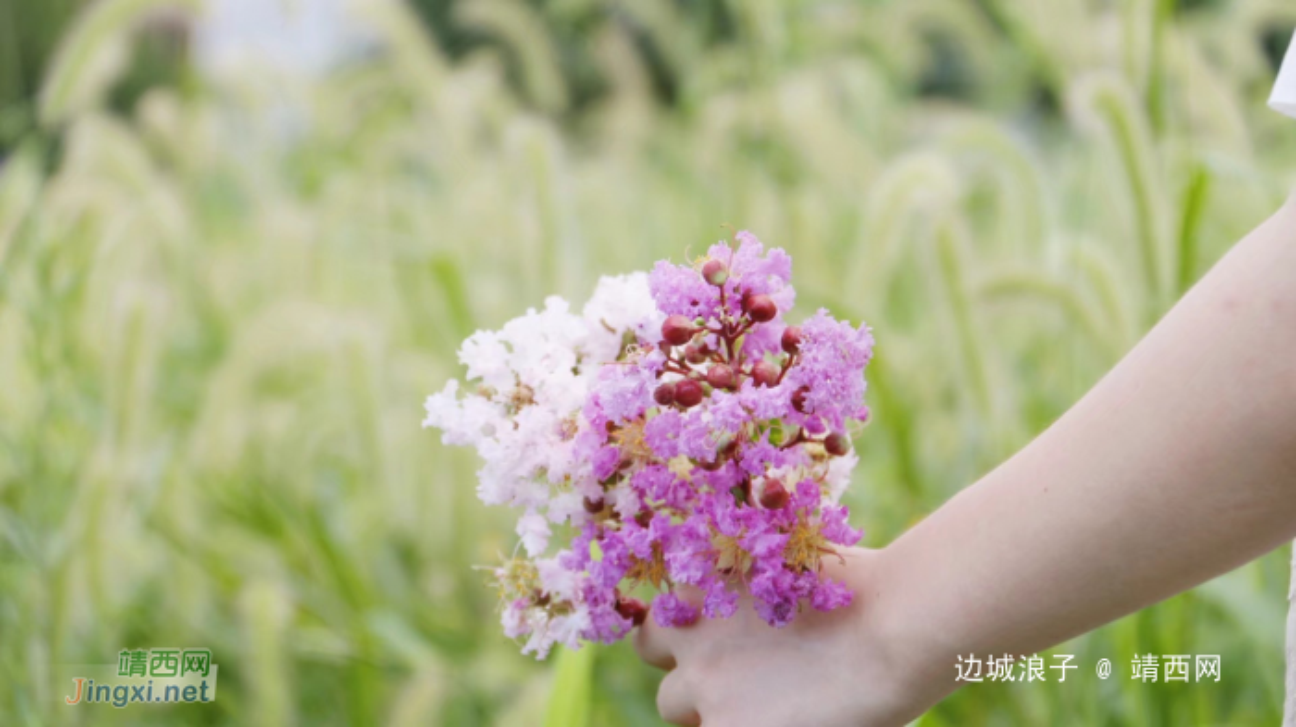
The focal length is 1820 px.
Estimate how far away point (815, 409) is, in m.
0.60
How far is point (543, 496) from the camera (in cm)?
62.3
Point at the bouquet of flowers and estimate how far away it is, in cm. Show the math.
Position in the image: (665, 446)
Edge pixels: (491, 572), (872, 343)
Size in pixels = √((872 − 491)² + (572 − 343)²) = 445 px
Actual size ≈ 14.9 cm
Depth = focal length × actual size / size in pixels = 1820 × 14.9 / 445 = 60.9 cm
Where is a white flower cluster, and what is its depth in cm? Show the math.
Position in the image: (541, 398)
Edge pixels: (489, 502), (600, 280)
Size in pixels = √((600 − 489)² + (502 − 280)²) = 248 px
Actual size ≈ 8.5 cm
Depth = focal length × actual size / size in pixels = 1820 × 8.5 / 248 = 62.4 cm
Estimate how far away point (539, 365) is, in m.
0.63
